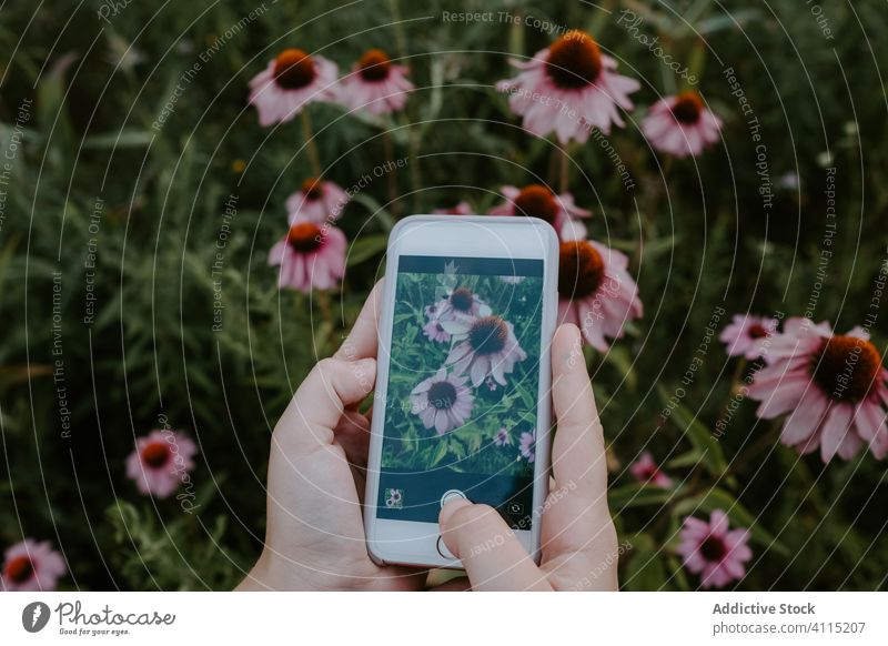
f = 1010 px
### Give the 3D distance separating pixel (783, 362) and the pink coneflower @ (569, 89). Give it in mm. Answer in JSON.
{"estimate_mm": 163}

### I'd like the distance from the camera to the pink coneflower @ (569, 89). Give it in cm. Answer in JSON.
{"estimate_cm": 48}

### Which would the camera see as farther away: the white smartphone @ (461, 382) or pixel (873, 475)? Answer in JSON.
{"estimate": "pixel (873, 475)"}

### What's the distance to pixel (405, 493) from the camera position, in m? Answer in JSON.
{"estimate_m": 0.42}

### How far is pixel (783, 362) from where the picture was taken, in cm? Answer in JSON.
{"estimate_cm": 43}

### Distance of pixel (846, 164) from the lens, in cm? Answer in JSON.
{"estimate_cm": 63}

